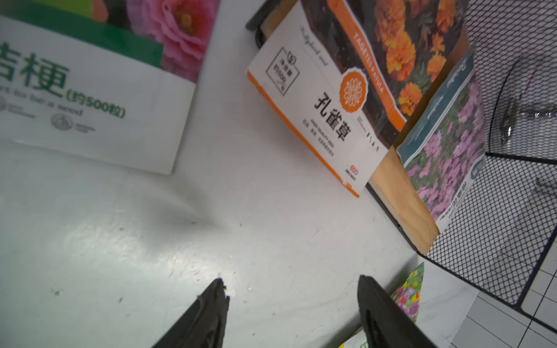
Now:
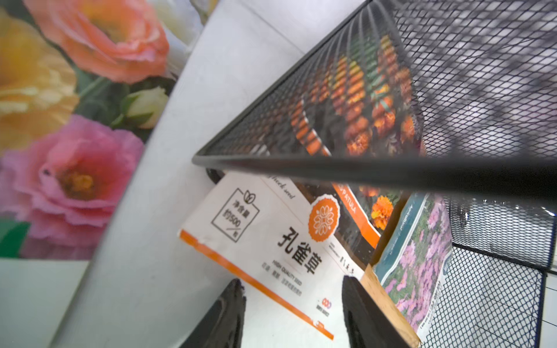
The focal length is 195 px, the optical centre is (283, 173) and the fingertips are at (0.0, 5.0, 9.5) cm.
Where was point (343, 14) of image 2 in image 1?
out of view
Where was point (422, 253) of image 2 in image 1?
[449, 148]
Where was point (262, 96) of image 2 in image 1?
out of view
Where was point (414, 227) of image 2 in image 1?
[443, 118]
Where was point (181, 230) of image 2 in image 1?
[247, 71]
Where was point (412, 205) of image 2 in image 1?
[443, 95]
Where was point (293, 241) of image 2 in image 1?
[327, 107]
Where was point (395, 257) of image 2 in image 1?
[420, 143]
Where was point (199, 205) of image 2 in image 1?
[256, 54]
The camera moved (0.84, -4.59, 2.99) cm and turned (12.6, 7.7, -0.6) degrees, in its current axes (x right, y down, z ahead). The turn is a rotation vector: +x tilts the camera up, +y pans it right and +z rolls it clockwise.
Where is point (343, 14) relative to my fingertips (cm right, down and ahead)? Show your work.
In image 1: out of view, so can't triangulate
Depth by eye ≈ 11.0 cm
Right of the camera ≈ 3.4 cm
Down from the camera ≈ -8.4 cm
From the fingertips = (right, down, depth) - fingertips = (3.4, -8.4, 11.0) - (0.0, 5.0, 9.5) = (3.4, -13.4, 1.5) cm
Would closing now pinch that exact spot? no
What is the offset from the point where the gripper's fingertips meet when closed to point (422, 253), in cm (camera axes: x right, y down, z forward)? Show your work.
In image 1: (449, 148)
Lens distortion: small, but non-square pixels can throw off triangulation
Depth by eye ≈ 20.2 cm
Right of the camera ≈ 14.4 cm
Down from the camera ≈ 7.8 cm
From the fingertips = (right, down, depth) - fingertips = (14.4, 7.8, 20.2) - (0.0, 5.0, 9.5) = (14.4, 2.8, 10.7) cm
Would closing now pinch that exact spot? no
